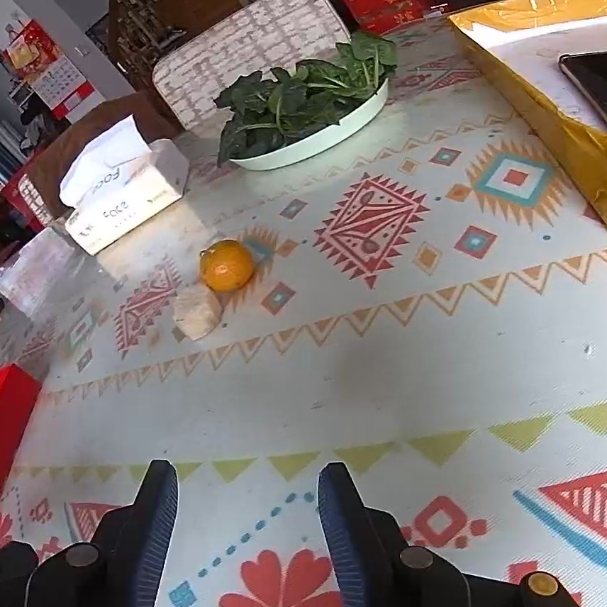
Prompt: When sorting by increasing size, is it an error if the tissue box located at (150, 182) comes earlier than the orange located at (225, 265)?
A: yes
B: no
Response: A

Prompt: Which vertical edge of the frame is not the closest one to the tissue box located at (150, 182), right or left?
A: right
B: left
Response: A

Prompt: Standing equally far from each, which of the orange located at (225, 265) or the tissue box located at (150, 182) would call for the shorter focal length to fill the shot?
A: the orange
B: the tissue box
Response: B

